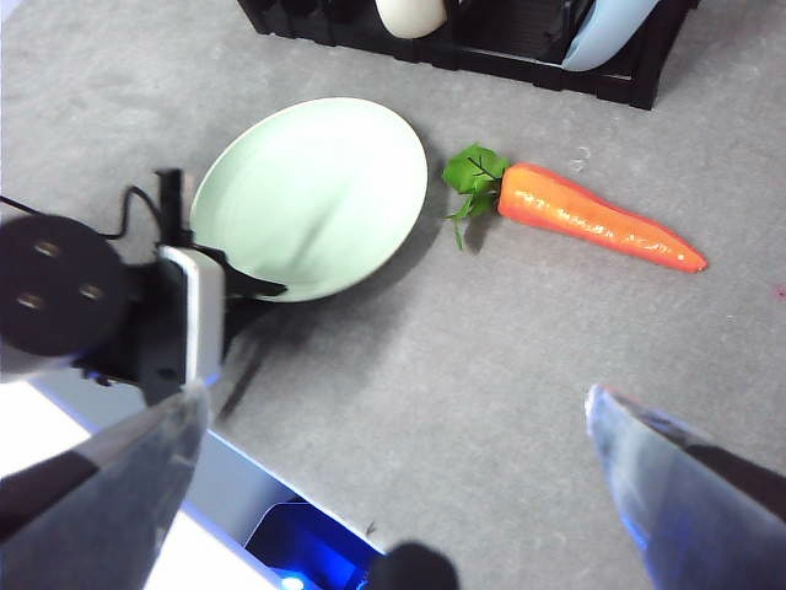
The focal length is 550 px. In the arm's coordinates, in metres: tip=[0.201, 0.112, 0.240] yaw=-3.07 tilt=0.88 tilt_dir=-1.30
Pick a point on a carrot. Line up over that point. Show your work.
Carrot: pixel (531, 196)
Where the gripper would land: (487, 514)
Offset right in the image ≈ 0.046 m
Offset up in the image ≈ 0.194 m
Image right, in the arm's axes = (cos(yaw), sin(yaw)) = (cos(-3.07), sin(-3.07)) = (-0.997, -0.072)
Image up, in the arm's axes = (-sin(yaw), cos(yaw)) = (0.072, -0.997)
Move = offset right · image right + offset up · image up = 0.046 · (-0.997, -0.072) + 0.194 · (0.072, -0.997) = (-0.032, -0.197) m
Target = tip + move = (0.201, 0.112) + (-0.032, -0.197) = (0.169, -0.085) m
Distance to move = √((-0.032)² + (-0.197)²) = 0.200 m
Lined up before moving (within 0.02 m)? 0.200 ≥ 0.02, so no
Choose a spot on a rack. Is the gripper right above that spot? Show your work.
Rack: pixel (517, 39)
Where the gripper would land: (487, 514)
Offset right in the image ≈ 0.051 m
Offset up in the image ≈ 0.367 m
Image right, in the arm's axes = (cos(yaw), sin(yaw)) = (cos(-3.07), sin(-3.07)) = (-0.997, -0.072)
Image up, in the arm's axes = (-sin(yaw), cos(yaw)) = (0.072, -0.997)
Move = offset right · image right + offset up · image up = 0.051 · (-0.997, -0.072) + 0.367 · (0.072, -0.997) = (-0.024, -0.370) m
Target = tip + move = (0.201, 0.112) + (-0.024, -0.370) = (0.177, -0.258) m
Distance to move = √((-0.024)² + (-0.370)²) = 0.371 m
Lined up (within 0.02 m)? 0.371 ≥ 0.02, so no
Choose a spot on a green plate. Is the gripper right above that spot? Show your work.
Green plate: pixel (312, 197)
Where the gripper would land: (487, 514)
Offset right in the image ≈ -0.129 m
Offset up in the image ≈ 0.251 m
Image right, in the arm's axes = (cos(yaw), sin(yaw)) = (cos(-3.07), sin(-3.07)) = (-0.997, -0.072)
Image up, in the arm's axes = (-sin(yaw), cos(yaw)) = (0.072, -0.997)
Move = offset right · image right + offset up · image up = -0.129 · (-0.997, -0.072) + 0.251 · (0.072, -0.997) = (0.147, -0.241) m
Target = tip + move = (0.201, 0.112) + (0.147, -0.241) = (0.348, -0.129) m
Distance to move = √(0.147² + (-0.241)²) = 0.282 m
Lined up (within 0.02 m)? 0.282 ≥ 0.02, so no
